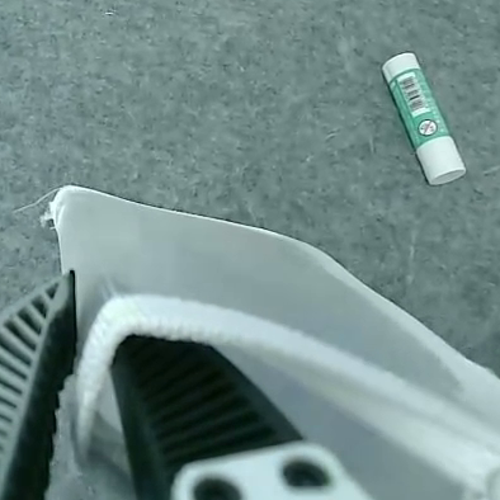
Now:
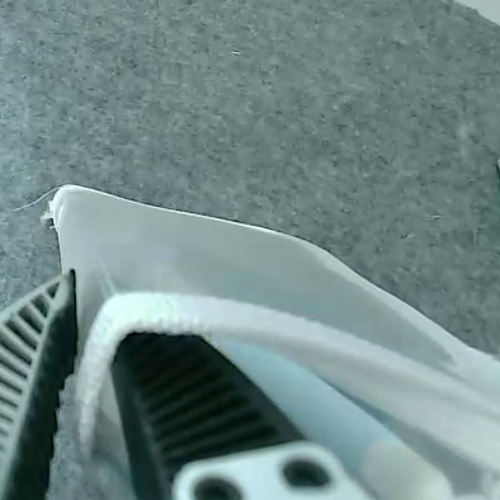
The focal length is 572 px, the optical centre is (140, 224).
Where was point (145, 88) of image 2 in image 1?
[23, 66]
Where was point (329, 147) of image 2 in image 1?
[217, 89]
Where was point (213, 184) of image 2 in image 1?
[109, 149]
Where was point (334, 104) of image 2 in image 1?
[215, 45]
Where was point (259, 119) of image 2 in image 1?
[143, 75]
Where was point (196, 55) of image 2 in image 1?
[68, 23]
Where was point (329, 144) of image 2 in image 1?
[217, 85]
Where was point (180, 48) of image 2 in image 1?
[52, 19]
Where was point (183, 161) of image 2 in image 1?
[74, 132]
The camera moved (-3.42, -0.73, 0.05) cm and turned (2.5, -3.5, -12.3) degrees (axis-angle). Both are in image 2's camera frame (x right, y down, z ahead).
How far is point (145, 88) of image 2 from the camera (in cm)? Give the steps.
Match in image 1: (23, 66)
Lens distortion: small
With the camera's turn undone = (23, 66) rotated by (-2.5, 3.5, 12.3) degrees = (93, 77)
Parallax in x = 93 − 145 = -52 px
Pixels from centre = 93 − 140 = -47 px
Depth = (focal length × move right − pixels from centre × move ahead) / parallax = (572 × (-3.42) − (-47) × 0.05) / (-52) = (-1956.24 − (-2.35)) / (-52) = -1953.89 / (-52) = 37.6 cm
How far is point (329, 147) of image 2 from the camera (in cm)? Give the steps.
Match in image 1: (217, 89)
Lens distortion: small
With the camera's turn undone = (217, 89) rotated by (-2.5, 3.5, 12.3) degrees = (276, 137)
Parallax in x = 276 − 329 = -53 px
Pixels from centre = 276 − 140 = 136 px
Depth = (focal length × move right − pixels from centre × move ahead) / parallax = (572 × (-3.42) − 136 × 0.05) / (-53) = (-1956.24 − 6.8) / (-53) = -1963.04 / (-53) = 37.0 cm
